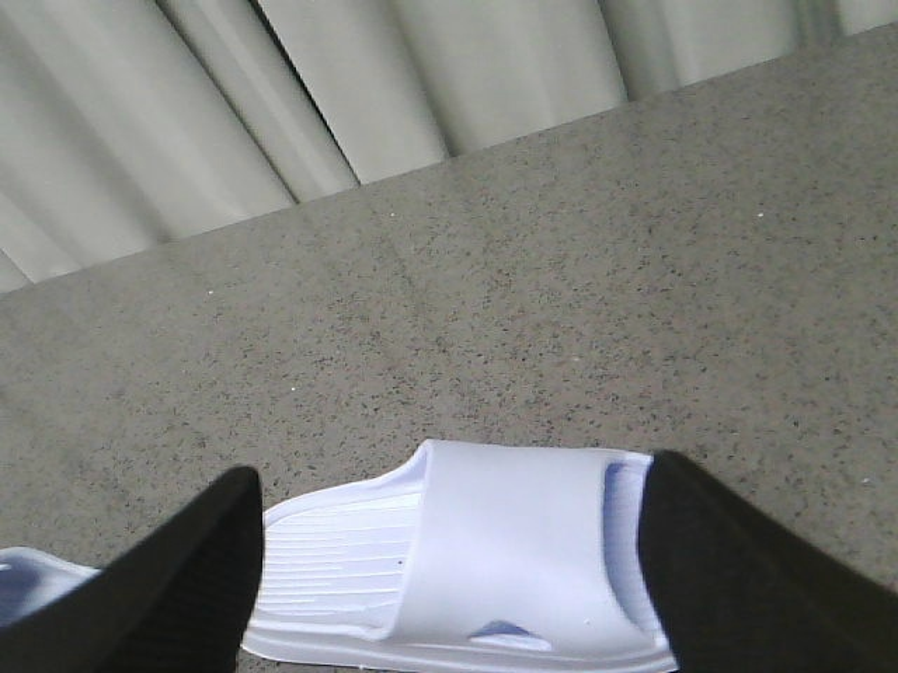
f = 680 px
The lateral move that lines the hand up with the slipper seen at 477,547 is 0.4 inches right.
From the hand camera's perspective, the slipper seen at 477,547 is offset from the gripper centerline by 4.2 inches down.
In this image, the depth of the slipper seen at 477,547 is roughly 10.6 inches.
